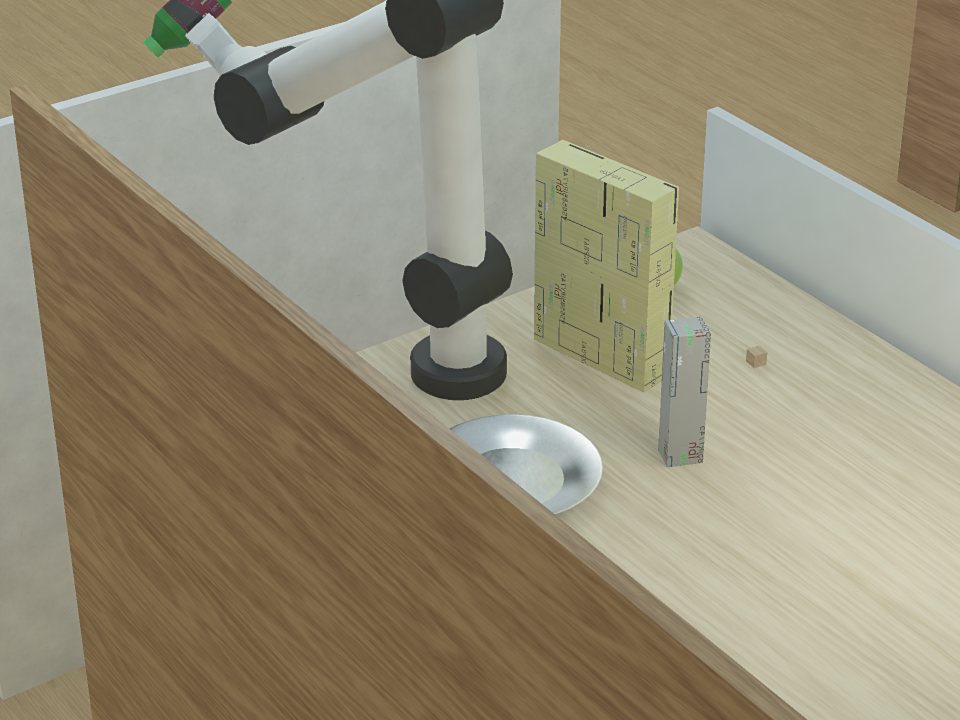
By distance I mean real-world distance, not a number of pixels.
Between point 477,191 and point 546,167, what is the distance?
0.425ft

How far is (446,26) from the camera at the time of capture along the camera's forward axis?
2.575m

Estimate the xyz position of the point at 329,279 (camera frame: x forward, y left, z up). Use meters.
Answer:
(3.360, 0.232, 0.124)

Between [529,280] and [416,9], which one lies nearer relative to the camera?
[416,9]

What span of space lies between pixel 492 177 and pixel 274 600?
4.261 ft

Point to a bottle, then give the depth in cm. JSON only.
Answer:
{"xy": [174, 29], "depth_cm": 294.9}

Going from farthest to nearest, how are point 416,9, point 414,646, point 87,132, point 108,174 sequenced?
point 87,132, point 416,9, point 108,174, point 414,646

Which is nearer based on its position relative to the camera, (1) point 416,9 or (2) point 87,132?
(1) point 416,9

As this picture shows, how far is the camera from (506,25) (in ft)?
10.960

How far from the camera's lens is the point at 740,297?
10.099 ft

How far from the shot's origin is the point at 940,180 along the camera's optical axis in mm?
4645

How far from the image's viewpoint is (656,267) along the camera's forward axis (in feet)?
9.130

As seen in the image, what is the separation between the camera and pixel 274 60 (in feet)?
9.107

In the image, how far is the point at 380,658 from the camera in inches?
83.88

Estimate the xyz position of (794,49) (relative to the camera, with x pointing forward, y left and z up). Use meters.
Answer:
(5.345, -0.770, 0.760)

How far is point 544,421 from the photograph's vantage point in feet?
9.123

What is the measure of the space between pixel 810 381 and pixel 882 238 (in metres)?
0.223

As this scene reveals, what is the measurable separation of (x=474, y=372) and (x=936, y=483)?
1.992 ft
